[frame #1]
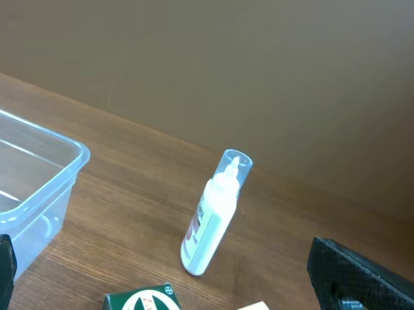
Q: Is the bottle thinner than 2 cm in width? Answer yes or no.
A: no
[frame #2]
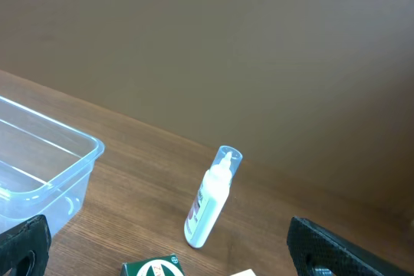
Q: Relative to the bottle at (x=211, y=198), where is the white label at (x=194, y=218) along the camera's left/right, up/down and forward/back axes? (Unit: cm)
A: left 1.8, then down 3.2, then forward 2.7
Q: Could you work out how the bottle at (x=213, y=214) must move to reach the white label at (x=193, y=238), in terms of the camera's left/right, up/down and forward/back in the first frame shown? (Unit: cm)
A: left 1.8, then down 3.2, then forward 2.7
